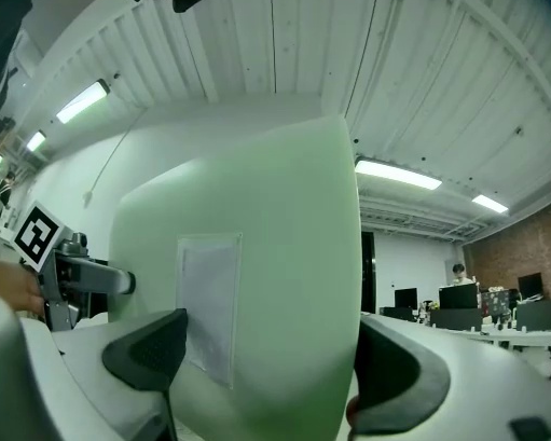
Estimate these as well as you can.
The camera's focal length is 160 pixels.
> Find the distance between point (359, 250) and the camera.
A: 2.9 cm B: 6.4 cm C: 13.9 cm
B: 6.4 cm
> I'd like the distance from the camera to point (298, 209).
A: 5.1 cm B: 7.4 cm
B: 7.4 cm
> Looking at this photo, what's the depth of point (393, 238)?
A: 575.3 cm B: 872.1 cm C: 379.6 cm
C: 379.6 cm
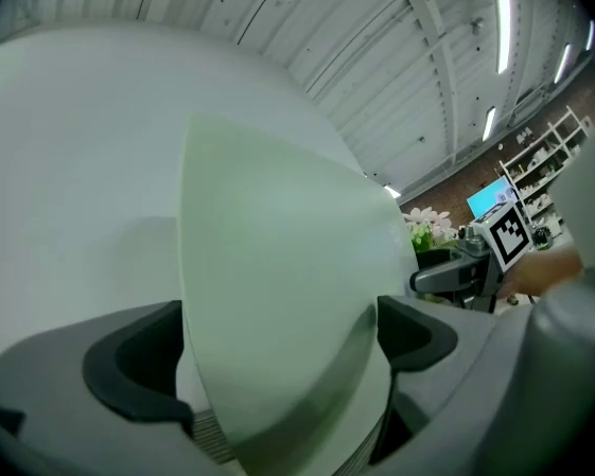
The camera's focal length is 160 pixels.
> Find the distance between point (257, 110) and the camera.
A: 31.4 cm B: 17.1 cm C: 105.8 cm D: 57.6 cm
A: 31.4 cm
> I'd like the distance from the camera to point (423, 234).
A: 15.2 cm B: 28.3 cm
B: 28.3 cm
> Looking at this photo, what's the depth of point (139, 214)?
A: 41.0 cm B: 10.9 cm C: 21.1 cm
B: 10.9 cm
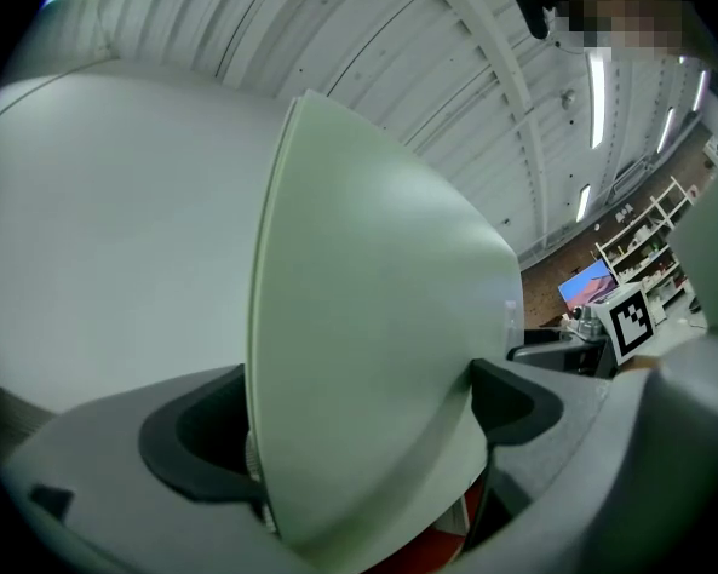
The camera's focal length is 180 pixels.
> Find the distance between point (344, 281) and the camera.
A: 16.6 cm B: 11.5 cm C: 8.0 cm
C: 8.0 cm
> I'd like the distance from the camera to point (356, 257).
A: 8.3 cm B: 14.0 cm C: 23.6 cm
A: 8.3 cm
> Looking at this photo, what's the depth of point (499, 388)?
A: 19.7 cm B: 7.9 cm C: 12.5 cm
B: 7.9 cm
